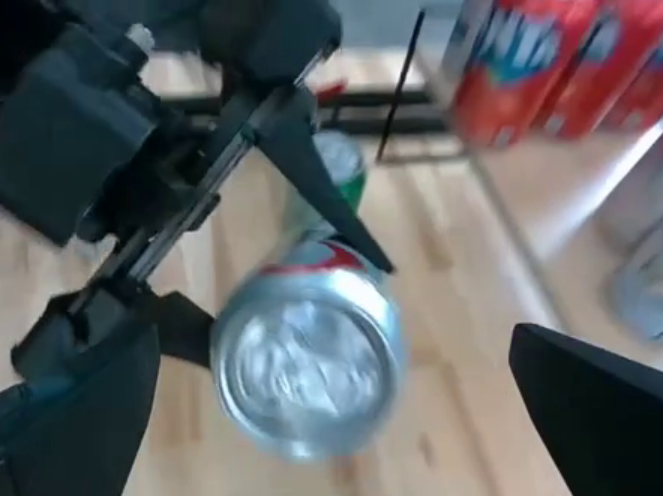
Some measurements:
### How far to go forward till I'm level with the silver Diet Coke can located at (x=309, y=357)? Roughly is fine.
About 2 inches.

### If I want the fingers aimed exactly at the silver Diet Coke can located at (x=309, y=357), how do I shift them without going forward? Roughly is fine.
0 inches left, 1 inch down.

